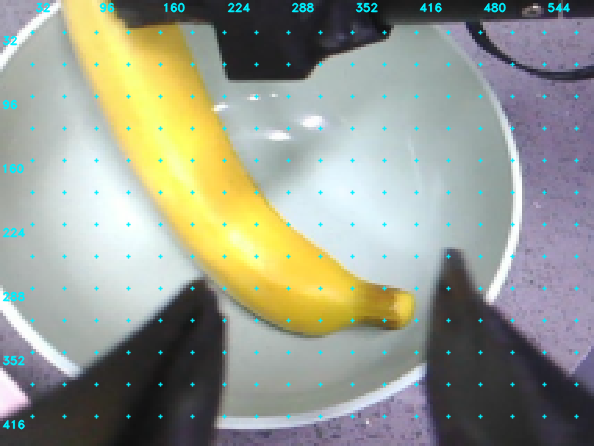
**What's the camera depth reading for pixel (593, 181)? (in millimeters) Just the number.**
365

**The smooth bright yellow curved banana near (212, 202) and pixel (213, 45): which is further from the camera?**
pixel (213, 45)

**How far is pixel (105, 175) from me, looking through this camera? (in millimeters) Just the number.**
299

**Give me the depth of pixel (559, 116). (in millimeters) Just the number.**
384

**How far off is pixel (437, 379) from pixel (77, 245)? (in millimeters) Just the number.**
198

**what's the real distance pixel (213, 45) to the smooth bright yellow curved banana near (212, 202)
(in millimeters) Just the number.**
91

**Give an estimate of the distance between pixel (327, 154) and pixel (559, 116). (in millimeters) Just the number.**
157

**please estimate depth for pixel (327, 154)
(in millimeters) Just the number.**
323

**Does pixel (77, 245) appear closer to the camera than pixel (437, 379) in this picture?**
No.

